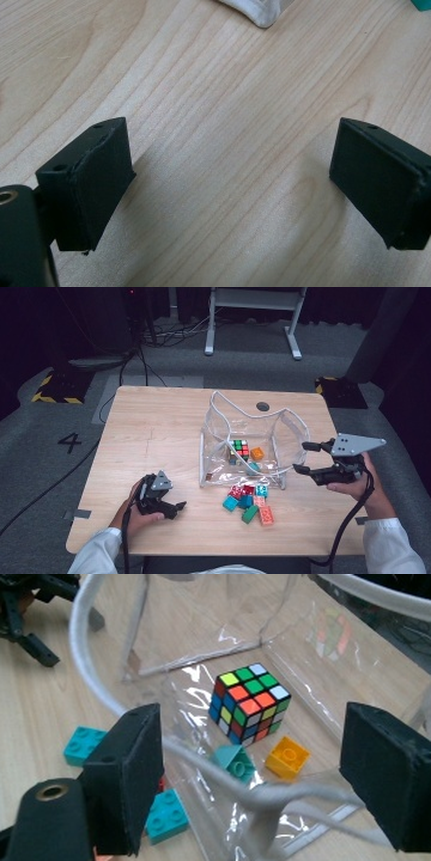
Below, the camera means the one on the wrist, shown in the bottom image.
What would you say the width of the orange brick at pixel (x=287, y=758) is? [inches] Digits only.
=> 1.3
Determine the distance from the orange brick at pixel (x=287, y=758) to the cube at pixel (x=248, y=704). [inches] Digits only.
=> 2.6
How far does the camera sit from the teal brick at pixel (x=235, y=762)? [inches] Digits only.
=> 11.4
